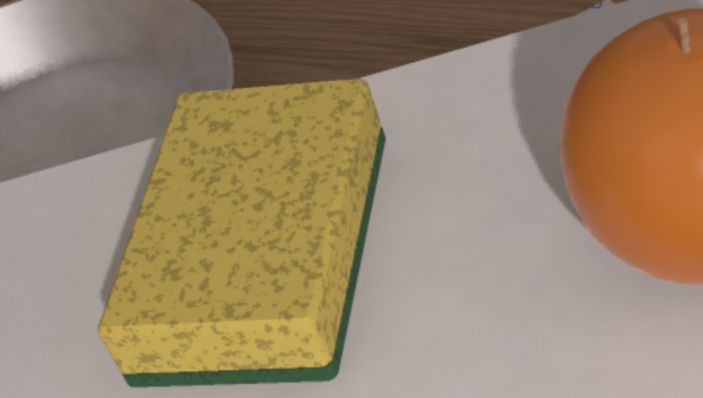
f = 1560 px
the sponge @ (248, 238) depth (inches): 18.5
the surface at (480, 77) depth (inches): 21.1
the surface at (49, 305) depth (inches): 20.1
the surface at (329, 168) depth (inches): 18.9
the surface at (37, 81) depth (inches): 38.2
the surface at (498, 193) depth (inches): 19.5
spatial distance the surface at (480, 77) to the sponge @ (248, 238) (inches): 4.5
